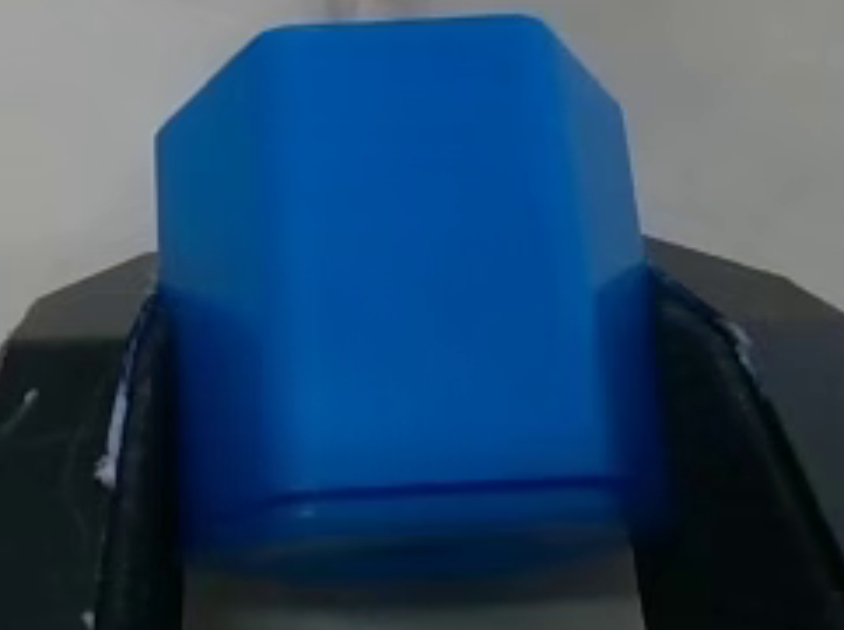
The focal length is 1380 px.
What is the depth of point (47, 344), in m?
0.077
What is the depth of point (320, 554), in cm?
7.9
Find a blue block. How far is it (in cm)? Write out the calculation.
Location: (397, 292)
Edges: (172, 315), (647, 275)
Size in the image = sqrt((647 - 172)**2 + (315 - 275)**2) = 477 px
Physical size ~ 2.9 cm
Depth = focal length * physical size / size in the image = 1380 * 2.9 / 477 = 8.4 cm
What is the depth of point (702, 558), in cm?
7.4
